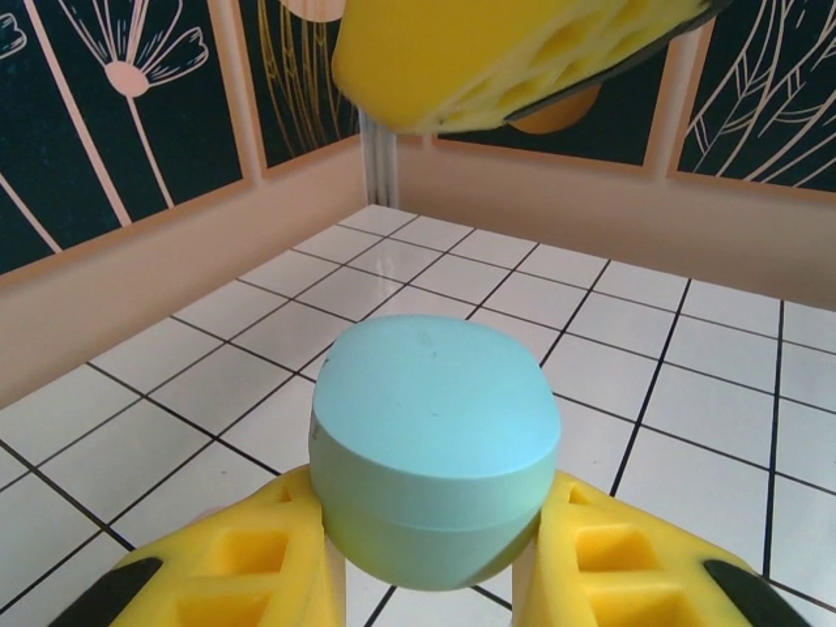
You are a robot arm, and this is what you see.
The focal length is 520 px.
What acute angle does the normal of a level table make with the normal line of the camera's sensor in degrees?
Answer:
57 degrees
